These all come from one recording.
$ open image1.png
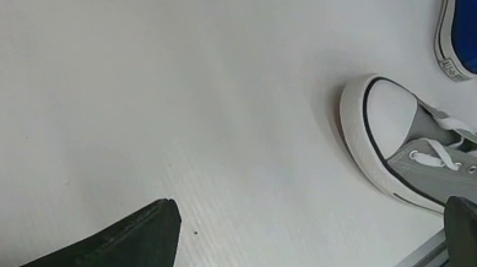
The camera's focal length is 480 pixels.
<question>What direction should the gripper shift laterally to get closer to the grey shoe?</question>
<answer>right</answer>
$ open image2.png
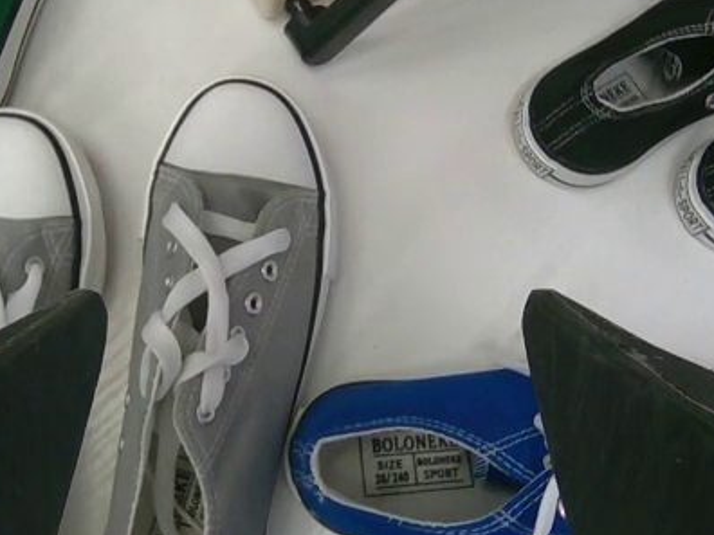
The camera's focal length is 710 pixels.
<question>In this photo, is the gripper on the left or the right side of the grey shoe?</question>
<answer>right</answer>
